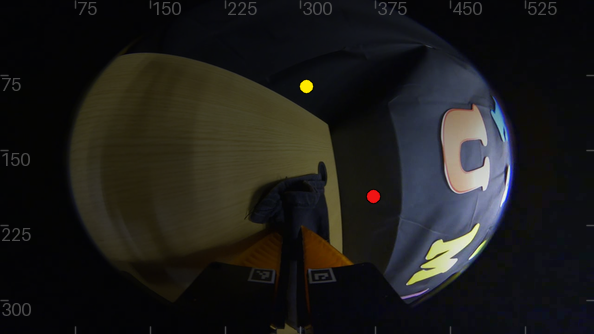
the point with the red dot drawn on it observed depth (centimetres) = 38
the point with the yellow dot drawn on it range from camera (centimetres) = 40
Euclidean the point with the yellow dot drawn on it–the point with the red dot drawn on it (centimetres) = 43
